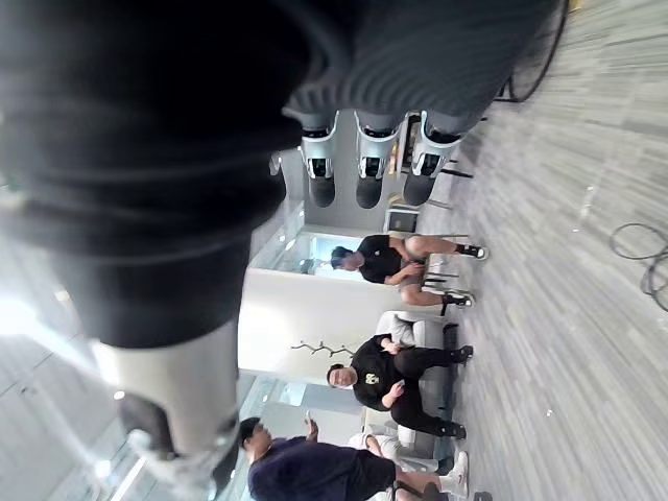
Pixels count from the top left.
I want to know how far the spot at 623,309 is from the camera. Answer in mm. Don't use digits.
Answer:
one thousand eight millimetres
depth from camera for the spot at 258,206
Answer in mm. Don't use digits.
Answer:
sixty-four millimetres
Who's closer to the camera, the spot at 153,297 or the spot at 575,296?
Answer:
the spot at 153,297
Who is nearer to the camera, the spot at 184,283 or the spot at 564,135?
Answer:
the spot at 184,283
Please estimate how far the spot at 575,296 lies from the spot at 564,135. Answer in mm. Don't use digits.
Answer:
seven hundred thirty-two millimetres
